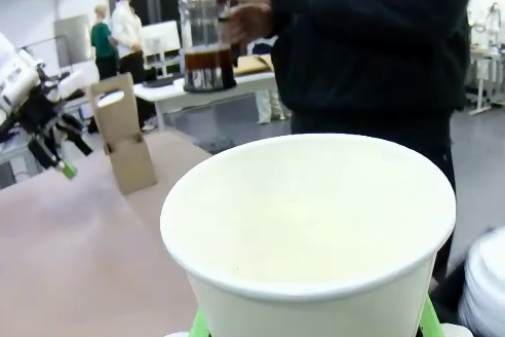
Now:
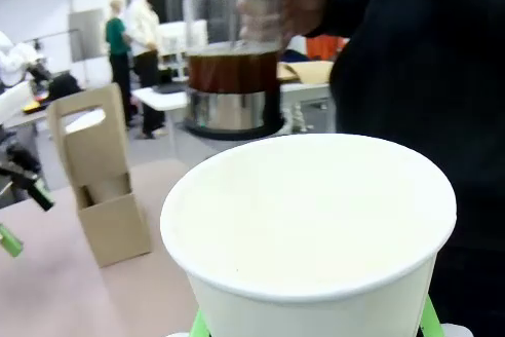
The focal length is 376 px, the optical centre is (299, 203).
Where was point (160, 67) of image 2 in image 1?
[145, 66]
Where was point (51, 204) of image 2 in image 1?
[91, 151]
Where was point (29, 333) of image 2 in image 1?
[77, 231]
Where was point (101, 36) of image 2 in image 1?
[86, 41]
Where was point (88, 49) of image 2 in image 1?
[75, 55]
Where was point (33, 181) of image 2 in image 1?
[79, 135]
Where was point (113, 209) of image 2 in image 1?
[133, 153]
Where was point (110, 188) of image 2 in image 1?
[127, 143]
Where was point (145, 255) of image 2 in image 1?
[154, 185]
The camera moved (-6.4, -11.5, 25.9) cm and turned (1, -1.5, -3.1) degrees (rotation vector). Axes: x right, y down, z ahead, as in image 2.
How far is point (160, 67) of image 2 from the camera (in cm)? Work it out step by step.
In image 1: (145, 66)
Lens distortion: too large to triangulate
Estimated depth ≈ 433.8 cm
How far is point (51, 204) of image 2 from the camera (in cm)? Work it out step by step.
In image 1: (91, 151)
Lens distortion: too large to triangulate
Estimated depth ≈ 41.3 cm
